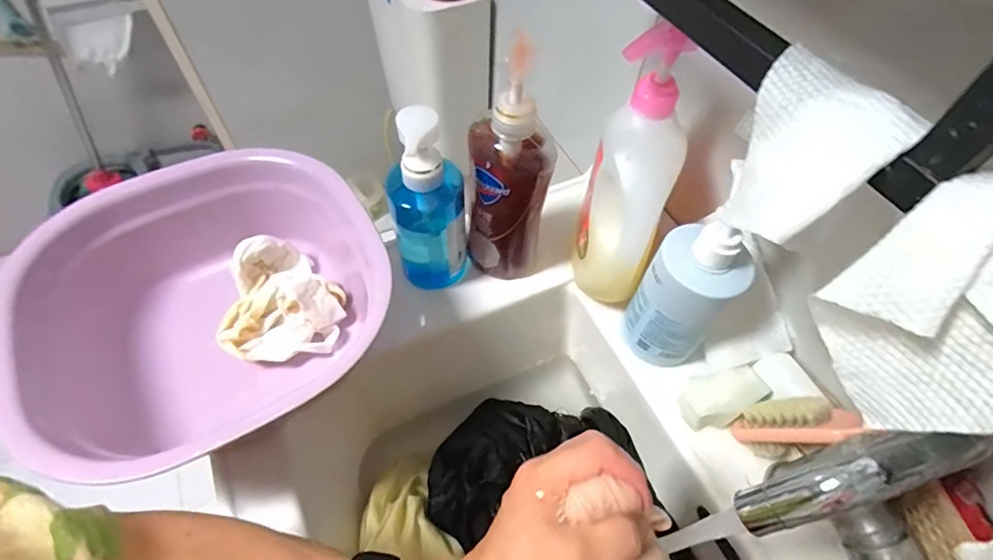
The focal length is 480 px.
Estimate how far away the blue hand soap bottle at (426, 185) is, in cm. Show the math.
Endpoints: (408, 105), (445, 287)
Real size ≈ 16.9 cm
Size in pixels = sqrt((445 - 408)^2 + (287 - 105)^2) = 186 px
Depth = focal length * real size / size in pixels = 480 * 16.9 / 186 = 43.6 cm
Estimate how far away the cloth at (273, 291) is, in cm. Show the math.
Endpoints: (224, 315), (346, 315)
Real size ≈ 11.5 cm
Size in pixels = 346 - 224 = 122 px
Depth = focal length * real size / size in pixels = 480 * 11.5 / 122 = 45.2 cm
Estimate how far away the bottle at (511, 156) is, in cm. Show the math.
Endpoints: (517, 33), (521, 277)
Real size ≈ 22.1 cm
Size in pixels = sqrt((521 - 517)^2 + (277 - 33)^2) = 244 px
Depth = focal length * real size / size in pixels = 480 * 22.1 / 244 = 43.5 cm
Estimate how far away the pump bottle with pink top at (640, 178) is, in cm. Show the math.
Endpoints: (673, 25), (599, 301)
Real size ≈ 25.1 cm
Size in pixels = sqrt((673 - 599)^2 + (301 - 25)^2) = 286 px
Depth = focal length * real size / size in pixels = 480 * 25.1 / 286 = 42.1 cm
